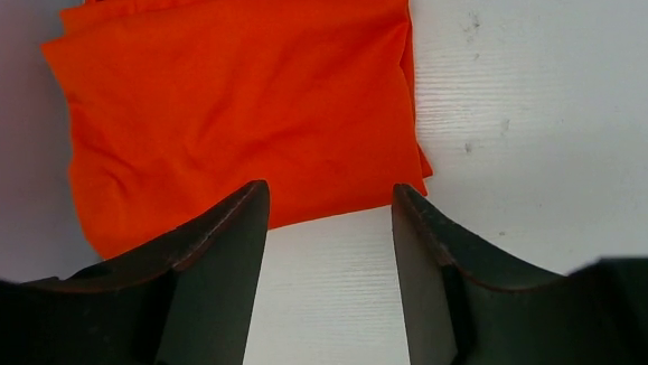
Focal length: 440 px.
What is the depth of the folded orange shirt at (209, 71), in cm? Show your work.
True span ≈ 24.8 cm
Opposite edges: (67, 100), (412, 31)
Span in pixels = √((412 - 67)² + (100 - 31)²) = 352 px
Depth = focal length · true span / span in pixels = 440 · 24.8 / 352 = 31.0 cm
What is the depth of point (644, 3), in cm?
28.1
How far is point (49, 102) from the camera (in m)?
0.347
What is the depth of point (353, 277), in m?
0.316
